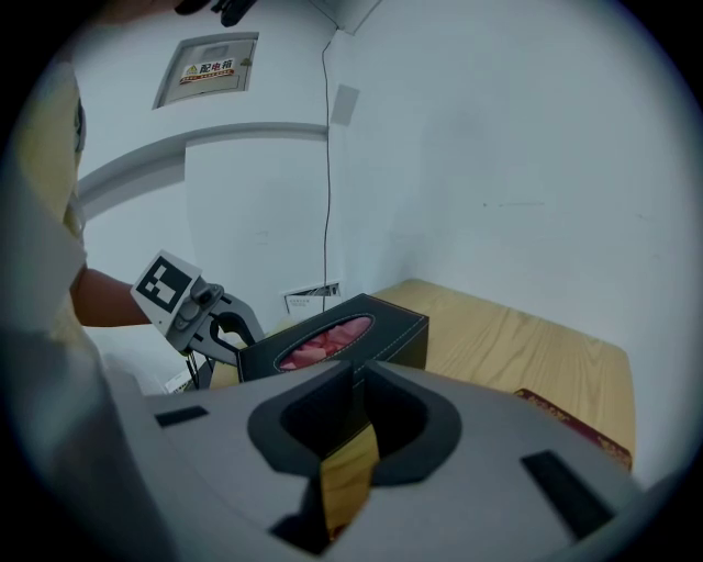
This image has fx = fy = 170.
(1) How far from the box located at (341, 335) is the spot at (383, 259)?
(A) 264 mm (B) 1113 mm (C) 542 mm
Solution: C
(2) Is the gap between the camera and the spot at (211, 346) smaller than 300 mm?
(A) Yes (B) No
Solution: A
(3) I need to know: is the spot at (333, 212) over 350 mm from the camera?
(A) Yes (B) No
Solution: A
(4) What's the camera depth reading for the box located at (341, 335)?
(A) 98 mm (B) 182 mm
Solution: B
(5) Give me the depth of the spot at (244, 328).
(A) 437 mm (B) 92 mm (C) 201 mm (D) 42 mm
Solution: C
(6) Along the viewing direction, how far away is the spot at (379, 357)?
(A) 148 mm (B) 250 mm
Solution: A
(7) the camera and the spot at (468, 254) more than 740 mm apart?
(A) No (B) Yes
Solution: A
